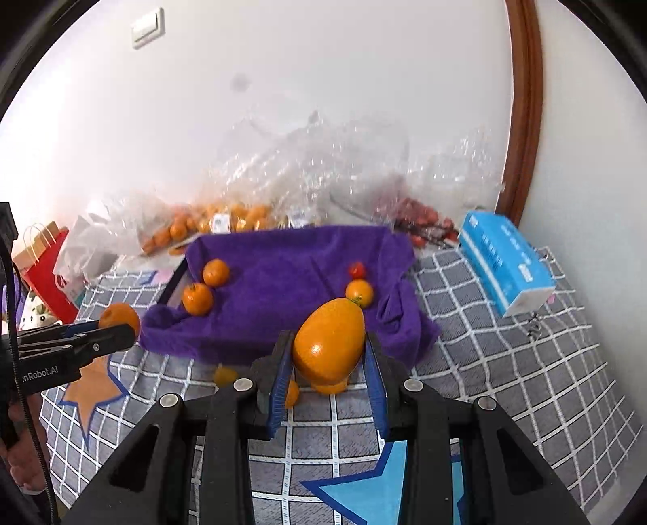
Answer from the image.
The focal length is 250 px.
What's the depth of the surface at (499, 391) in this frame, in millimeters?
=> Roughly 191 mm.
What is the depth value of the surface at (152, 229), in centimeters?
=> Roughly 39.3 cm.
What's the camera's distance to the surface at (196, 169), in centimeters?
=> Roughly 46.3 cm.
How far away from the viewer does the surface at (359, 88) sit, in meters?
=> Roughly 0.366 m.
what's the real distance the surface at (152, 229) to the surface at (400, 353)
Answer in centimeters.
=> Roughly 47.2 cm.
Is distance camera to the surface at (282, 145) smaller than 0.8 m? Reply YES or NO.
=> YES.
